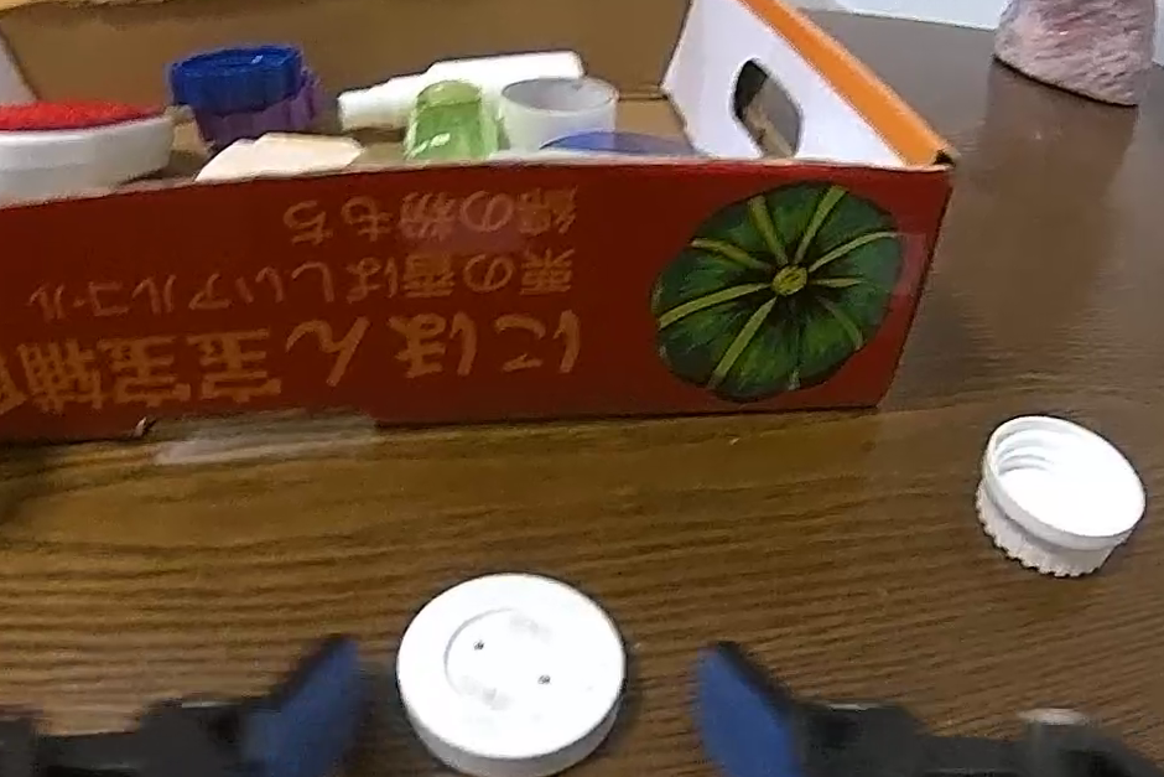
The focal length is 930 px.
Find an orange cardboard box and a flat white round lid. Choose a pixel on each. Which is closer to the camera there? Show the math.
Orange cardboard box: pixel (339, 302), depth ≈ 19.3 cm
Flat white round lid: pixel (512, 692), depth ≈ 15.3 cm
Compare the depths: 15.3 < 19.3
Closer: flat white round lid
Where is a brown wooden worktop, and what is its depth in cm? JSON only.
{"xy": [1034, 302], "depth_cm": 27.9}
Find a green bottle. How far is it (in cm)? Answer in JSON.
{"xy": [448, 122], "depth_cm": 29.8}
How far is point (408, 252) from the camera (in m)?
0.19
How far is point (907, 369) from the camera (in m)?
0.25
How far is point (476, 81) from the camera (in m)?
0.34
